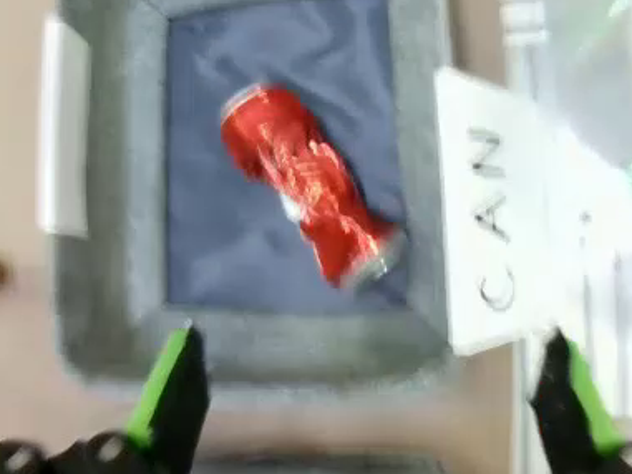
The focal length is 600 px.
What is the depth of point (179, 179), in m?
0.40
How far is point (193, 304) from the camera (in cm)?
38.7
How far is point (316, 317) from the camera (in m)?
0.37
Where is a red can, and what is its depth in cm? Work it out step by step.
Location: (309, 183)
Edge pixels: (241, 96), (379, 276)
Size in pixels = √((379 − 241)² + (276 − 96)²) = 227 px
Real size ≈ 13.2 cm
Depth = focal length × real size / size in pixels = 600 × 13.2 / 227 = 34.9 cm
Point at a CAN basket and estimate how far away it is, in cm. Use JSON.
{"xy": [111, 130], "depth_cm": 37.9}
